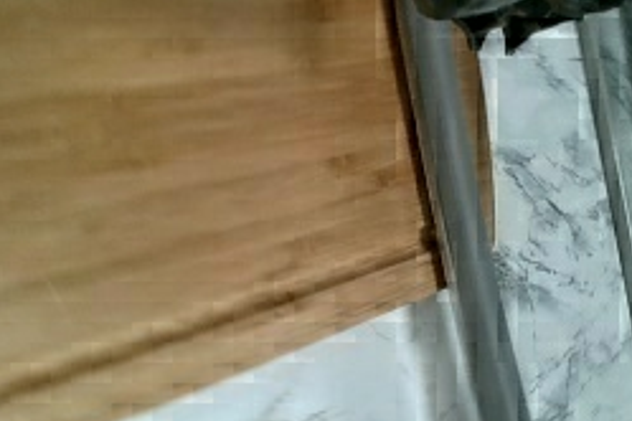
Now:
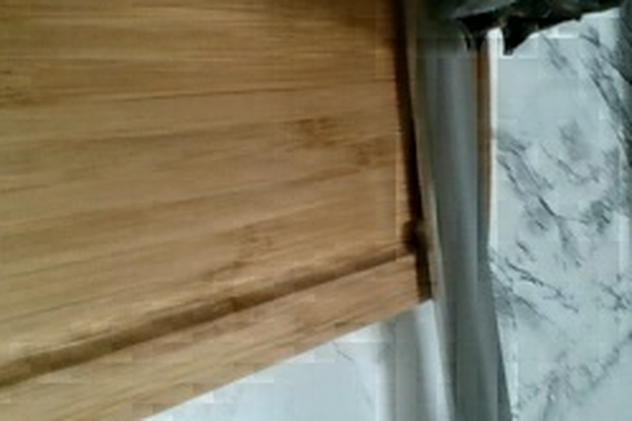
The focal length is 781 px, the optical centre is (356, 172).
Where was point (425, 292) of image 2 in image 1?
[441, 282]
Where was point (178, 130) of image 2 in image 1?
[241, 174]
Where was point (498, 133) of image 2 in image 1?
[502, 149]
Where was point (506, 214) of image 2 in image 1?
[516, 215]
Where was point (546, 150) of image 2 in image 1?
[551, 159]
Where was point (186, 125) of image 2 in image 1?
[246, 170]
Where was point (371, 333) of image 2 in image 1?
[403, 317]
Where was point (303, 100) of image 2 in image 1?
[331, 143]
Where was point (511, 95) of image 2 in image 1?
[514, 117]
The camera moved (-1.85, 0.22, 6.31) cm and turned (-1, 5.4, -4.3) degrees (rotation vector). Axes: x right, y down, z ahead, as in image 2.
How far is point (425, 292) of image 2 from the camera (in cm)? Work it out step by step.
In image 1: (441, 282)
Lens distortion: small
Corrected for the turn = (441, 282) rotated by (1, -5.4, 4.3) degrees = (359, 271)
Parallax in x = 359 - 425 = -66 px
Pixels from centre = 359 - 356 = 3 px
Depth = (focal length × move right - pixels from centre × move ahead) / parallax = (781 × (-1.85) - 3 × 6.31) / (-66) = (-1444.85 - 18.93) / (-66) = -1463.78 / (-66) = 22.2 cm
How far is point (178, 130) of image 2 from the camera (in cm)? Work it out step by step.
In image 1: (241, 174)
Lens distortion: small
Corrected for the turn = (241, 174) rotated by (1, -5.4, 4.3) degrees = (165, 149)
Parallax in y = 149 - 130 = 19 px
Pixels from centre = 149 - 172 = -23 px
Depth = (focal length × move down - pixels from centre × move ahead) / parallax = (781 × 0.22 - (-23) × 6.31) / 19 = (171.82 - (-145.13)) / 19 = 316.95 / 19 = 16.7 cm
